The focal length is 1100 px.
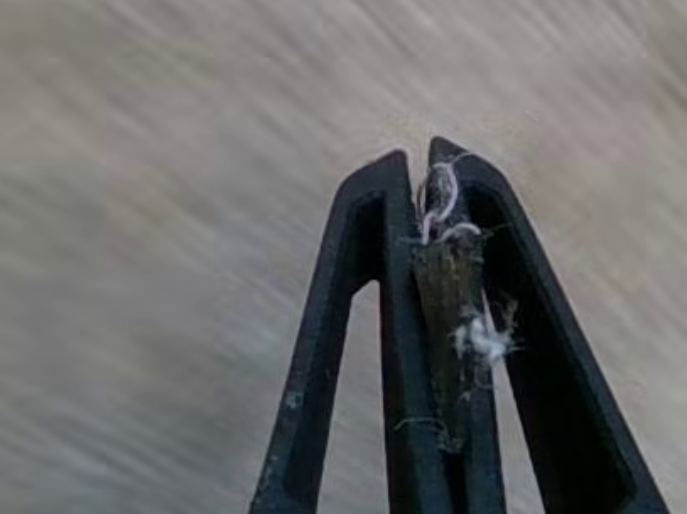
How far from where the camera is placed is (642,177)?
25.4 centimetres

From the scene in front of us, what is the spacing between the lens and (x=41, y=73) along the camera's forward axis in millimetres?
203

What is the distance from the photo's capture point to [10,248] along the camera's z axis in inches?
8.30

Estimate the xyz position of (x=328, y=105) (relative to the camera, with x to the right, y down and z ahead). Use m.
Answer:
(-0.003, -0.031, 0.223)

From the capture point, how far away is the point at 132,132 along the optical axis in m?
0.212

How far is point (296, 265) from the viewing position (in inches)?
9.11

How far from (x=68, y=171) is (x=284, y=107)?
4.4cm

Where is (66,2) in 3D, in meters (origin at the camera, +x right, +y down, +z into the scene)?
(-0.051, -0.047, 0.201)

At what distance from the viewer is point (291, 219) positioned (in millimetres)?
228

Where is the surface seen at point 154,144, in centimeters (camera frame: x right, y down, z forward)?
(-3.7, -2.2, 21.4)

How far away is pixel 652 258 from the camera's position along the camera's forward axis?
0.858ft

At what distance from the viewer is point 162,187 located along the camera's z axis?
0.217m

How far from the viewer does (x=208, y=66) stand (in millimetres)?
213
